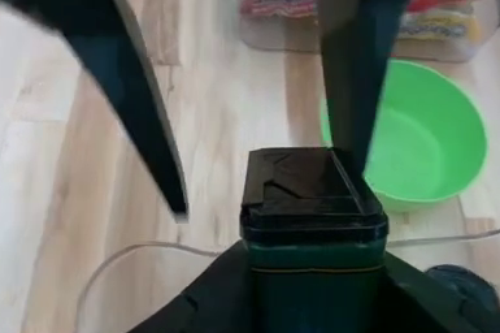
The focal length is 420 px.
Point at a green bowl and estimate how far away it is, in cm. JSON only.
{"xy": [429, 148], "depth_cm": 33.8}
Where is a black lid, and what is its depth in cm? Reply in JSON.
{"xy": [311, 202], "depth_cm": 9.1}
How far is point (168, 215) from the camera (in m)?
0.303
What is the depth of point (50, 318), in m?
0.267
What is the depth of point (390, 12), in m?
0.121
